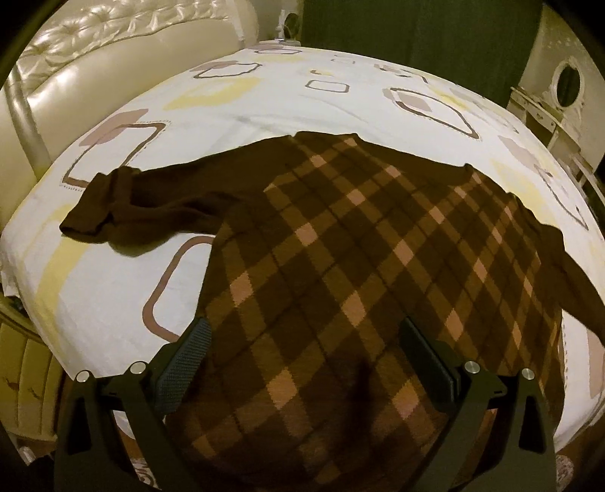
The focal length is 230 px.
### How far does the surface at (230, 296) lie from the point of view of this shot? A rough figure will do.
157 mm

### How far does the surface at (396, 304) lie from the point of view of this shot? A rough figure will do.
155 mm

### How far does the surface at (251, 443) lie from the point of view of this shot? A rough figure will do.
101 mm

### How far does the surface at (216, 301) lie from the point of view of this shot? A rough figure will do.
155 mm

